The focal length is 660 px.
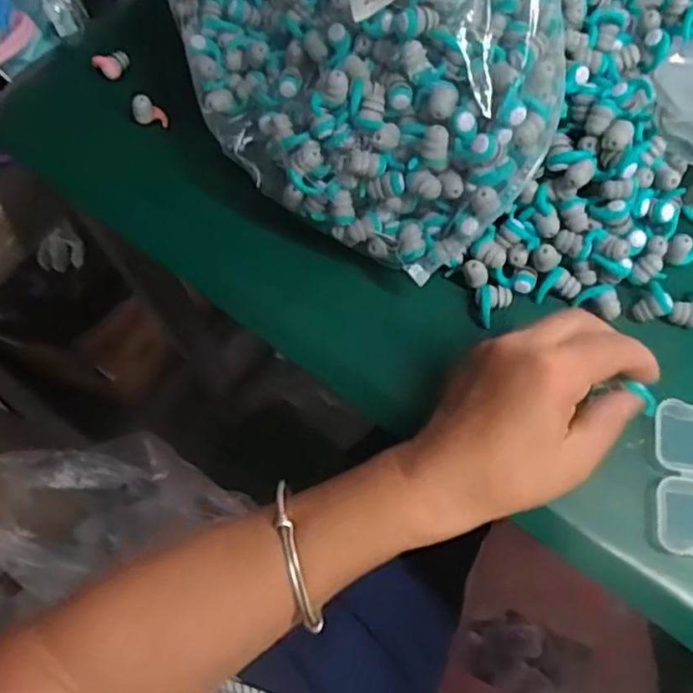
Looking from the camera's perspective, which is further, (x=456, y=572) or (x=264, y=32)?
(x=456, y=572)

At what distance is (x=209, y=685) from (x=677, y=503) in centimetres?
23.6

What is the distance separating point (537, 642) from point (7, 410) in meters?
0.768

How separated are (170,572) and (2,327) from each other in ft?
2.066

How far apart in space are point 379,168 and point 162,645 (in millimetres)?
243

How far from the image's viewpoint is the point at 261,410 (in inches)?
44.39

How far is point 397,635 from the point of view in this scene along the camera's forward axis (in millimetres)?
458

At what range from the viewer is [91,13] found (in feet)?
1.634

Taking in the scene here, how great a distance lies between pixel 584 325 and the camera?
1.015 feet

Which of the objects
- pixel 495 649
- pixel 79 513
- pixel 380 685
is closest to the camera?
pixel 380 685

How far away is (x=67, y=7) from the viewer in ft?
1.566

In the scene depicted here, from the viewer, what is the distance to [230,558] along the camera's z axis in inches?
11.56

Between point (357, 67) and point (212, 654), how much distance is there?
292 millimetres

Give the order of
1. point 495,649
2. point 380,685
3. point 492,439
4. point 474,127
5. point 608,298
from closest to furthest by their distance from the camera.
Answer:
point 492,439
point 474,127
point 608,298
point 380,685
point 495,649

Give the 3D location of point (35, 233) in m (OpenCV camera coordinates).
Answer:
(-0.259, -0.094, 0.546)

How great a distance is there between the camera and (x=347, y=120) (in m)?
0.335

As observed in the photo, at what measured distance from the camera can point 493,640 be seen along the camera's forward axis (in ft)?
2.667

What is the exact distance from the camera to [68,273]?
814mm

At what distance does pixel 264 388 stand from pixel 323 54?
31.09 inches

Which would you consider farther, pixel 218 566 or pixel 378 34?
pixel 378 34

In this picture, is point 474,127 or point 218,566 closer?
point 218,566

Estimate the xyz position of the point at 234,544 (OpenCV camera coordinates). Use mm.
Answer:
(-50, 89, 297)

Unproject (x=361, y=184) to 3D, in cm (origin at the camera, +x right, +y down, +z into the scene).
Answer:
(0.8, -8.5, 34.5)
